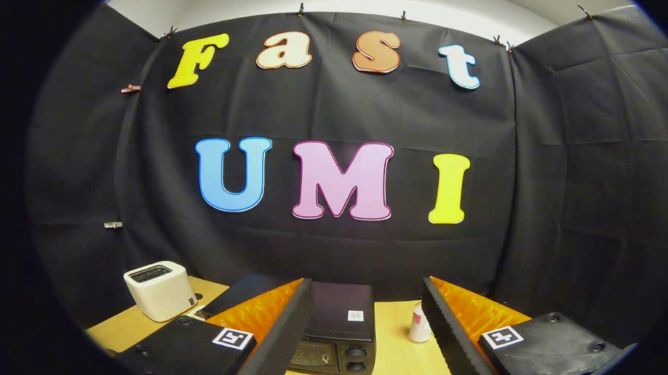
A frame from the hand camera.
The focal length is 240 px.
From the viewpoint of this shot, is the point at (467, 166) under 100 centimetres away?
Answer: Yes
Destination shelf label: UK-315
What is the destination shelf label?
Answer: The destination shelf label is UK-315.
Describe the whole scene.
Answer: A wide-angle view shows a table in front of black fabric decorated with large colourful letters. A white toaster, a dark appliance with knobs and a small whitish container sit on the table. Two gripper fingers with orange parts and square printed markers reach in from the bottom.
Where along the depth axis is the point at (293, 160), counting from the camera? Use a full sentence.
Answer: The depth of the point at (293, 160) is 84.8 centimetres.
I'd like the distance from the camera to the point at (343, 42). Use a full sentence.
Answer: The point at (343, 42) lies at roughly 82.8 centimetres from the camera.
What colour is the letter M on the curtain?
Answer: Light purple
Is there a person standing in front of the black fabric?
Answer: No, nobody is standing in front of the fabric.
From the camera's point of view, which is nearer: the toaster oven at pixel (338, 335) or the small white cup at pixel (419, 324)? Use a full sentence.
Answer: In this photo, of the toaster oven at pixel (338, 335) and the small white cup at pixel (419, 324), the one closer to the camera is the toaster oven.
